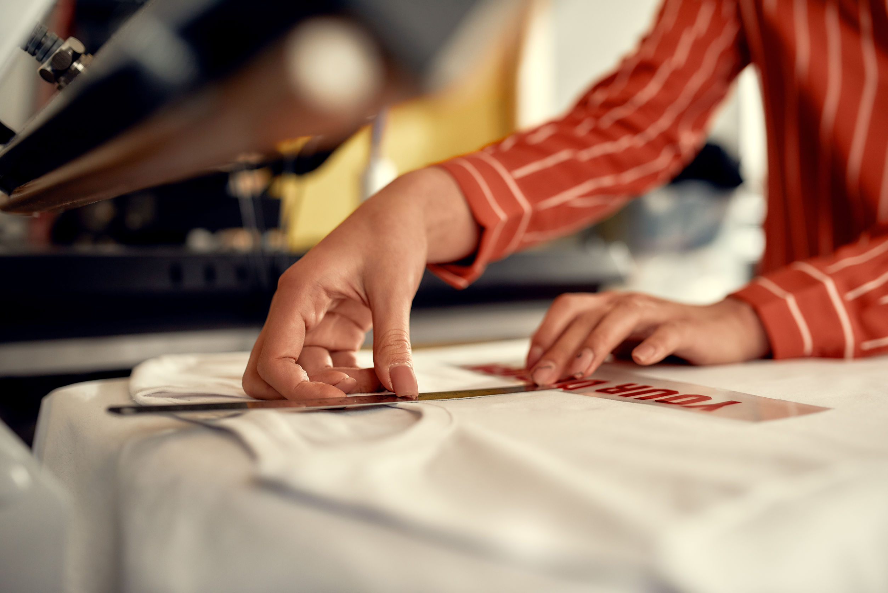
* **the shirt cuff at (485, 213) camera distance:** 52.6 centimetres
